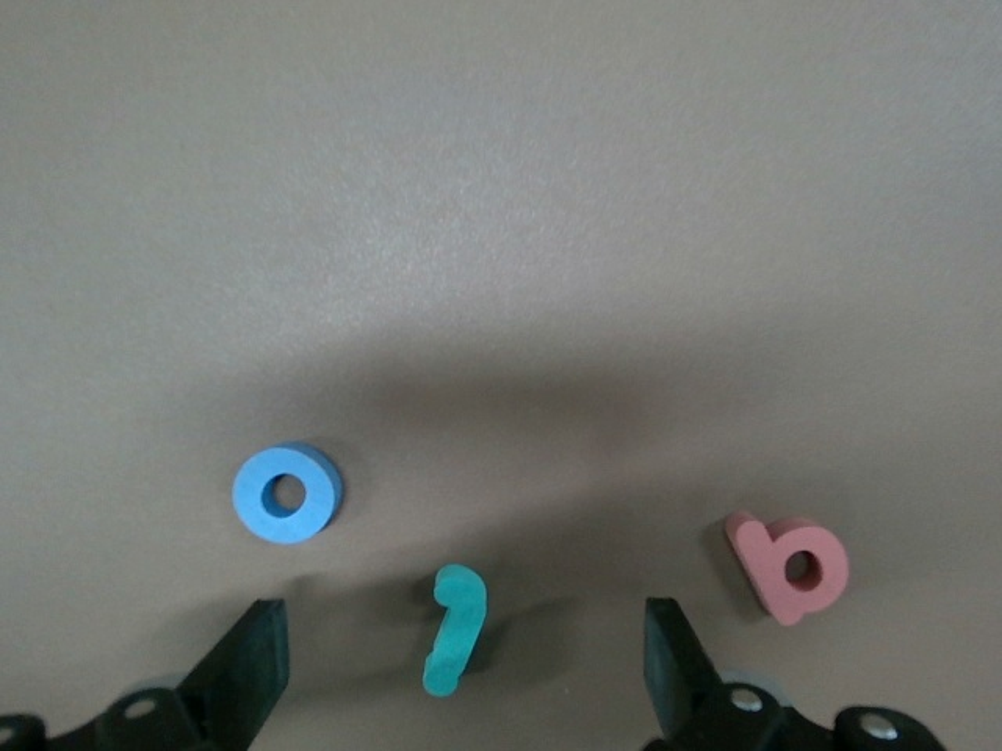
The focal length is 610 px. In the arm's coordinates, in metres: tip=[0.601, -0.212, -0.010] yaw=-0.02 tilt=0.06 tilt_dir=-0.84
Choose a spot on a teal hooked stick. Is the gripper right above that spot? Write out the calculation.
Teal hooked stick: pixel (454, 628)
Going straight down, the gripper lands at: (467, 611)
Gap right in the picture ~ -0.003 m
Gap up in the picture ~ -0.001 m
Picture right, in the arm's axes = (cos(yaw), sin(yaw)) = (cos(-0.02), sin(-0.02)) = (1.000, -0.020)
Picture up, in the arm's axes = (-sin(yaw), cos(yaw)) = (0.020, 1.000)
Move = gap right * picture right + gap up * picture up = -0.003 * (1.000, -0.020) + (-0.001) * (0.020, 1.000) = (-0.003, -0.001) m
Target = tip + move = (0.601, -0.212) + (-0.003, -0.001) = (0.598, -0.213) m
Length of the move = sqrt((-0.003)**2 + (-0.001)**2) = 0.003 m
Lined up (within 0.02 m)? 0.003 < 0.02, so yes
